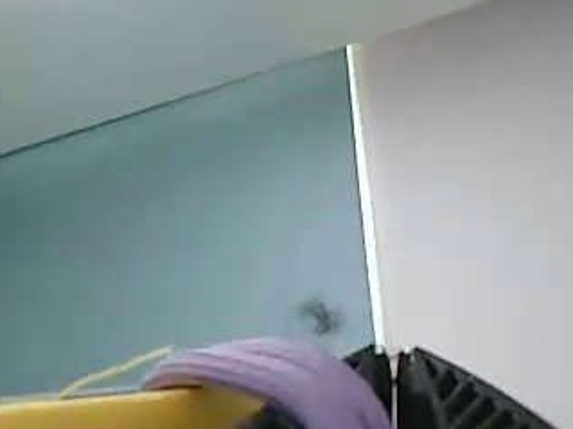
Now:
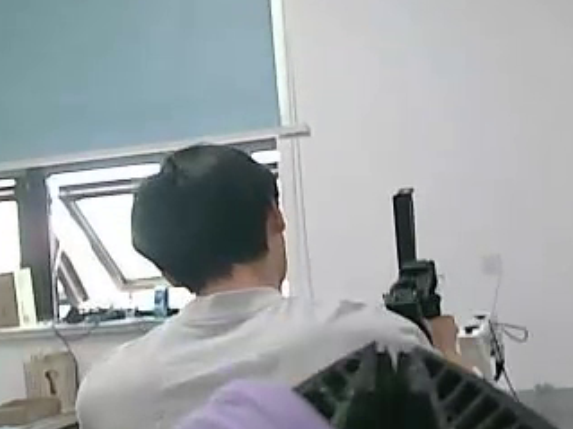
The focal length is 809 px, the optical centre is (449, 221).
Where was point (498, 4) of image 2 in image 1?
[572, 222]
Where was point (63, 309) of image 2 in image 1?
out of view
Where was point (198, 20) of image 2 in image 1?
[300, 260]
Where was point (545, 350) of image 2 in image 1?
out of view
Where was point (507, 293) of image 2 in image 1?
out of view
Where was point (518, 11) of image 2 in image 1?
out of view
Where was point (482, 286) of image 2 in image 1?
out of view
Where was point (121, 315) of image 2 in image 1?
out of view
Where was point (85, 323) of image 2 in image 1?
out of view
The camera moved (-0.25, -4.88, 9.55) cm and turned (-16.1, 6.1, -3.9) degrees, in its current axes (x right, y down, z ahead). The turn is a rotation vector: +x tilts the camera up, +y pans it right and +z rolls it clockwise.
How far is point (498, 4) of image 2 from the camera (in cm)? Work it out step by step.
Match in image 1: (572, 222)
Lens distortion: small
Corrected for the turn = (572, 222) rotated by (16.1, -6.1, 3.9) degrees = (495, -4)
Disparity in y = -4 - 4 = -8 px, too small to triangulate
Estimated depth ~ 209.8 cm
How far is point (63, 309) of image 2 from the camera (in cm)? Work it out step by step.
Match in image 1: out of view, so can't triangulate
Estimated depth ~ 263.6 cm
